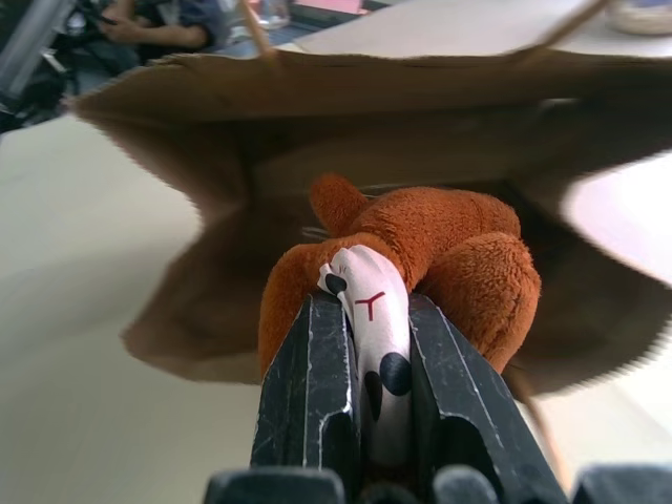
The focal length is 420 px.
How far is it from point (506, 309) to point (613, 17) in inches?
19.01

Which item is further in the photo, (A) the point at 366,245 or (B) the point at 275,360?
(A) the point at 366,245

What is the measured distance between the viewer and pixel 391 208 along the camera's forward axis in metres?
0.111

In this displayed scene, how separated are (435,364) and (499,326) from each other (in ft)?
0.110

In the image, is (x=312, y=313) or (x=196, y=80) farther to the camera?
(x=196, y=80)

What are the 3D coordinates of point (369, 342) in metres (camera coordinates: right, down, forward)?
(0.006, 0.015, 0.070)

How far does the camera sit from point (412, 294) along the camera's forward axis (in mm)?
89

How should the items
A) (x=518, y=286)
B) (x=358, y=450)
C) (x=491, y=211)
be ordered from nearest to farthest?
(x=358, y=450)
(x=518, y=286)
(x=491, y=211)

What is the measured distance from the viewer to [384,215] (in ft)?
0.354

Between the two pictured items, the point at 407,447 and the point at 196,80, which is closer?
the point at 407,447

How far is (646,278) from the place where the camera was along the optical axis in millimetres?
144

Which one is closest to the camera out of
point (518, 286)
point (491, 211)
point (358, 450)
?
point (358, 450)

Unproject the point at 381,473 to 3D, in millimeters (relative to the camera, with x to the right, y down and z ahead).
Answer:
(8, 34, 64)

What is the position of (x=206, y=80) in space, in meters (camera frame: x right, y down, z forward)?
(-0.039, -0.054, 0.128)

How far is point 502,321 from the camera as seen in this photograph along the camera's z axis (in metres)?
0.090

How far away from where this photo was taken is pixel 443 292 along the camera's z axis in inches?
3.86

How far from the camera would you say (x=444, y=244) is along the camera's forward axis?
0.107 m

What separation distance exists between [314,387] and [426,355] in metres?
0.019

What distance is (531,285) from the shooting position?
9.3 cm

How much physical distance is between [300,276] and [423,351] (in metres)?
0.042

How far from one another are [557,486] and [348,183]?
4.31 inches

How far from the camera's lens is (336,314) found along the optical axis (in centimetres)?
7.5

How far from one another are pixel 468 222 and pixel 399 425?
6.8cm
